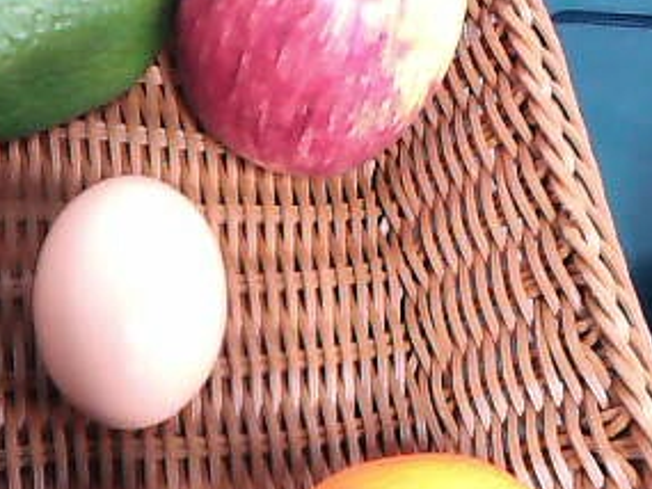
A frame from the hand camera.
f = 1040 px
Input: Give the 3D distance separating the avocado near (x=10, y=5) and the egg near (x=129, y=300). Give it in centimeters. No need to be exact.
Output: It comes to 7 cm.
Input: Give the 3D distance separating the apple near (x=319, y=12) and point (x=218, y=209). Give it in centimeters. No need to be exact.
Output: It comes to 7 cm.
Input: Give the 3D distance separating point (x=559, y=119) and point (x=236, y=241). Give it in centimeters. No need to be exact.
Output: It comes to 9 cm.
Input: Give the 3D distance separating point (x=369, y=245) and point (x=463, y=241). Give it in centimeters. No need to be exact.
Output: It comes to 3 cm.
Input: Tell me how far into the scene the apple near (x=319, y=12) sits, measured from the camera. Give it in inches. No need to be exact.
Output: 10 in from the camera.
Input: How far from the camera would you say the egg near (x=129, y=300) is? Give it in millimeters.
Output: Its depth is about 219 mm.
